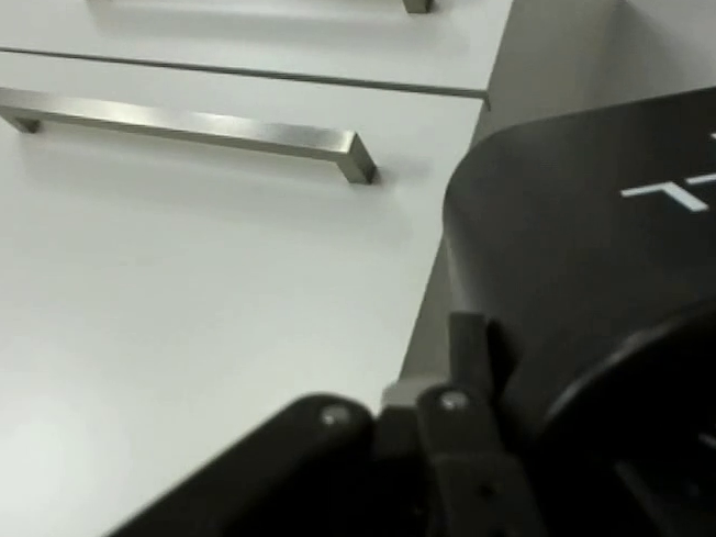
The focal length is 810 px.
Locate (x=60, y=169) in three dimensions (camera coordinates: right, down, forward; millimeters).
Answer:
(-185, -62, 498)

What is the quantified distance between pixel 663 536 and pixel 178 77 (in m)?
0.45

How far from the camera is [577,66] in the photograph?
64.6 cm

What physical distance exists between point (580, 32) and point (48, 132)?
0.40 metres

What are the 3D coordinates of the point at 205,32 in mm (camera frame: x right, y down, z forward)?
(-96, -148, 505)

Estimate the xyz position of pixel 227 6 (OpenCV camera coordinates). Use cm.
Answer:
(-8.3, -16.6, 51.0)

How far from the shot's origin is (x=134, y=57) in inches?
20.28

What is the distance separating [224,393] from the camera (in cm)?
39.7

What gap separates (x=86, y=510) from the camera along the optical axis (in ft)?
1.30

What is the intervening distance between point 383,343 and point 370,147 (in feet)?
0.37

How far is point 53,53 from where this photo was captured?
1.790 ft

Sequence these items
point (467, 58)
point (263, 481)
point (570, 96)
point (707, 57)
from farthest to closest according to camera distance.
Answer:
point (707, 57)
point (570, 96)
point (467, 58)
point (263, 481)

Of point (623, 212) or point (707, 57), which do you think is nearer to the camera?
point (623, 212)

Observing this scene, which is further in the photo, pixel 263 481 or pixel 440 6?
pixel 440 6

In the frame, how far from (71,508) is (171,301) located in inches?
4.55

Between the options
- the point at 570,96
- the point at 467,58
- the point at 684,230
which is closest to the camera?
the point at 684,230

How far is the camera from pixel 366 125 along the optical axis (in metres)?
0.44

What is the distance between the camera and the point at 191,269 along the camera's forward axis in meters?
0.43

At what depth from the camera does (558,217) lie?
153 mm

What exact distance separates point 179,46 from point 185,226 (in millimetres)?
132

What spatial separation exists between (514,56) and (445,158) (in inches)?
3.57

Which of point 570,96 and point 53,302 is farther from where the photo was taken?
point 570,96

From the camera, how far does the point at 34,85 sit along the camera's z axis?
53.9 centimetres
